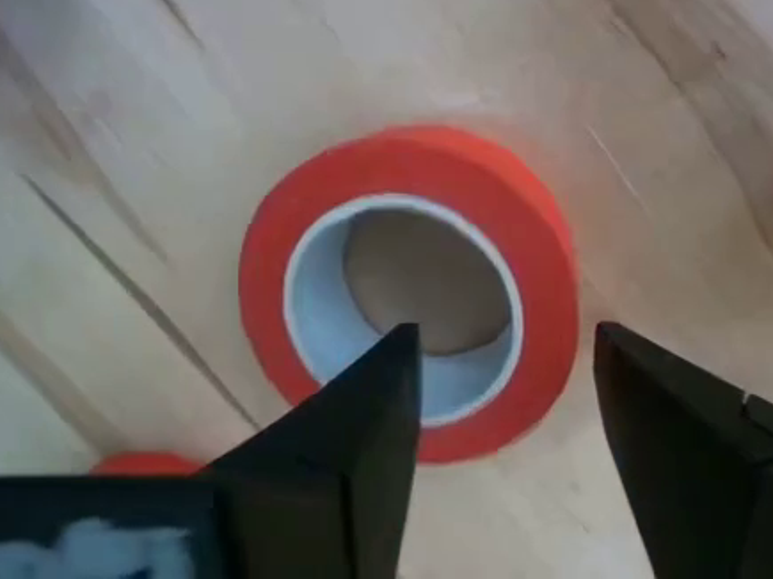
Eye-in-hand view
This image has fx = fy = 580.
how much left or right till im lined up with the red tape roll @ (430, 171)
0.6 in left.
